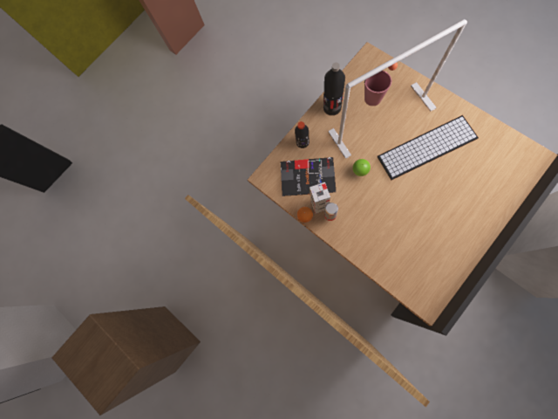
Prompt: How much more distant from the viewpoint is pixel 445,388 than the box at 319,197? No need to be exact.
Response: About 0.6 meters further away.

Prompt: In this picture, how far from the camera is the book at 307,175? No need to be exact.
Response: It's about 1.5 meters away.

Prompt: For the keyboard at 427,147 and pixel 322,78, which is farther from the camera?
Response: Pixel 322,78, I'd say.

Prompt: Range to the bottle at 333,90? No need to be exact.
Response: Close to 1.4 meters.

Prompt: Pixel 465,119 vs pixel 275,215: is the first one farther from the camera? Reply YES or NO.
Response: NO.

